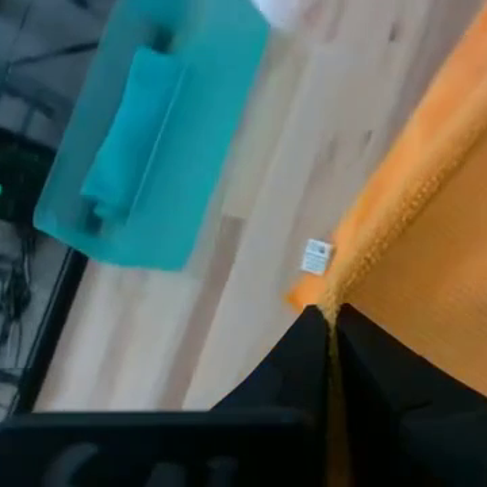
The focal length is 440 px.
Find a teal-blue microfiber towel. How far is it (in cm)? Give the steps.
Location: (123, 156)
Endpoints: (99, 217), (164, 54)
Size in the image = √((164 - 99)² + (217 - 54)²) = 175 px
Physical size ≈ 17.2 cm
Distance from the camera = focal length · physical size / size in the image = 440 · 17.2 / 175 = 43.2 cm
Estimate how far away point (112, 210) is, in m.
0.425
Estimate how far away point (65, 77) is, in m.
2.372
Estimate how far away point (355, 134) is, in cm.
28.9
